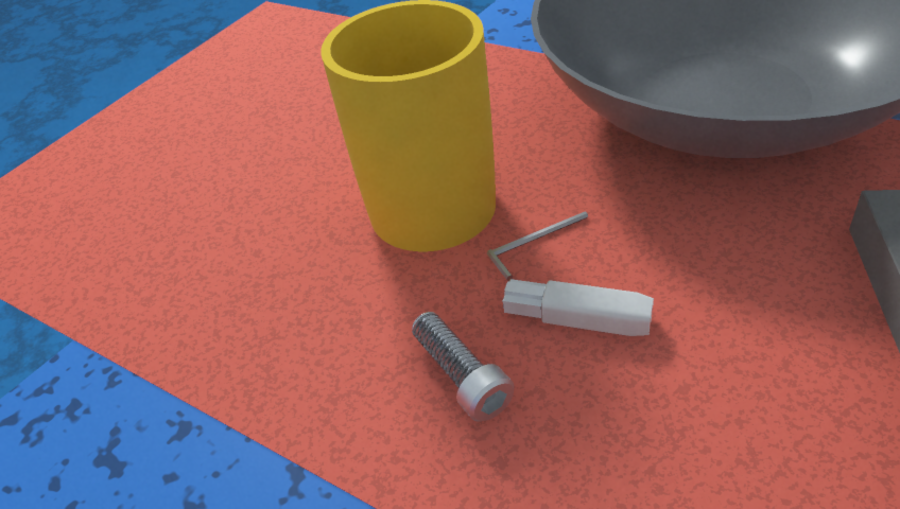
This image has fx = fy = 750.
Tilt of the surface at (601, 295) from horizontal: 1°
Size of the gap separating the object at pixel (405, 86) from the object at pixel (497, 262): 13 mm
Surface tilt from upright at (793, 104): 90°
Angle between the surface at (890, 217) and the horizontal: 0°
